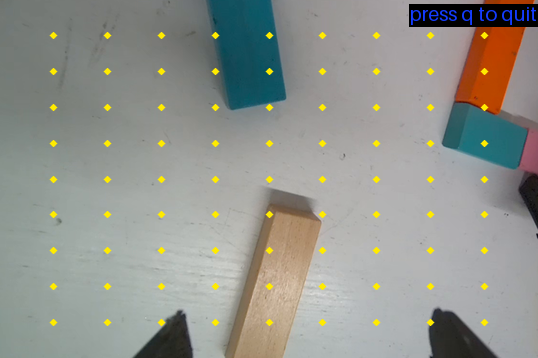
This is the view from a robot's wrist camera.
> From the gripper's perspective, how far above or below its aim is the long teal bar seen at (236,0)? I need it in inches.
up 3.0
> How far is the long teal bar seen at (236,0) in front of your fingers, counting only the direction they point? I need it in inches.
3.9
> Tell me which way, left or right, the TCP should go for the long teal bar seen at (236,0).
left
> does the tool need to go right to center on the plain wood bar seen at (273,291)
Nope.
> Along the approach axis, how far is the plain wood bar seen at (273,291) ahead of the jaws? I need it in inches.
2.4
